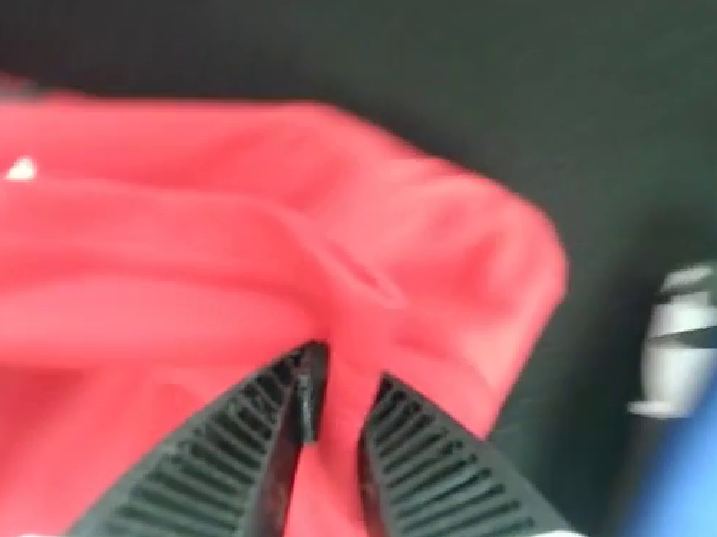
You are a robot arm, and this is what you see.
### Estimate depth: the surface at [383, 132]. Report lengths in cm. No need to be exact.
~21 cm

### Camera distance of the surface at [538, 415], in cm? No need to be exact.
~21 cm

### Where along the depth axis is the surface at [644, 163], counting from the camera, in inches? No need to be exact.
~9 in

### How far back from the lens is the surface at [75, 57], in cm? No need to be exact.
~21 cm

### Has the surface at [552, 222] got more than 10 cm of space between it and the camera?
yes

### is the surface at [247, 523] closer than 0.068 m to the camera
no

